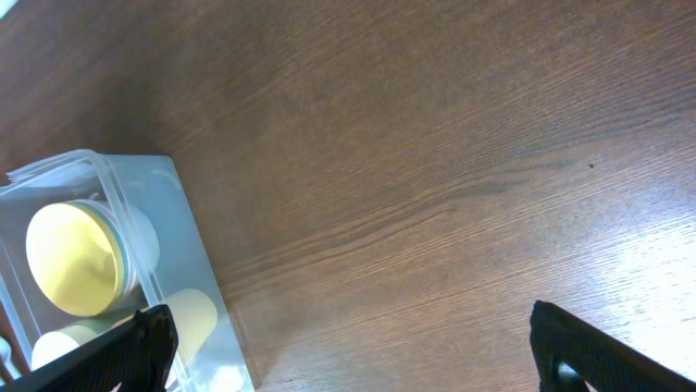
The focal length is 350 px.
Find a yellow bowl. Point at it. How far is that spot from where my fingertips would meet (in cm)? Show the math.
Where the fingertips would meet: pixel (344, 324), depth ≈ 9.5 cm
Yellow bowl: pixel (73, 250), depth ≈ 35.7 cm
Ahead = object depth − fingertip depth = 35.7 − 9.5 = 26.2 cm
Right of the fingertips ≈ -27.7 cm
Down from the fingertips ≈ 2.3 cm
Distance = √(ahead² + right² + down²) = √(26.2² + (-27.7)² + 2.3²) = 38.2 cm
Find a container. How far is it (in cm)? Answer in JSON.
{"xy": [128, 183], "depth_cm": 31.2}
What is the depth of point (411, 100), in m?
0.306
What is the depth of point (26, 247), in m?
0.363
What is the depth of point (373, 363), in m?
0.358
